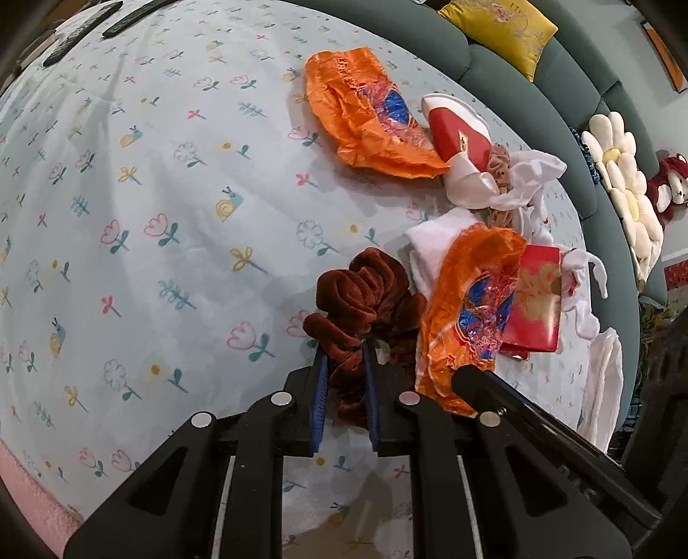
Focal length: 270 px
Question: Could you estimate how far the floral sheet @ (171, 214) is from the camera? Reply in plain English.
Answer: From where the picture was taken, the floral sheet @ (171, 214) is about 12.1 cm away.

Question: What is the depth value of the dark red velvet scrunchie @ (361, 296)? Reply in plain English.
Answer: By my estimate, the dark red velvet scrunchie @ (361, 296) is 12.1 cm from the camera.

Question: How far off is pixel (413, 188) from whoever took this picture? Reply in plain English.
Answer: The distance from the camera to pixel (413, 188) is 18.5 cm.

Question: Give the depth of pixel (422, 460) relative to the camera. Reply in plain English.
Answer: The distance between the lens and pixel (422, 460) is 5.3 cm.

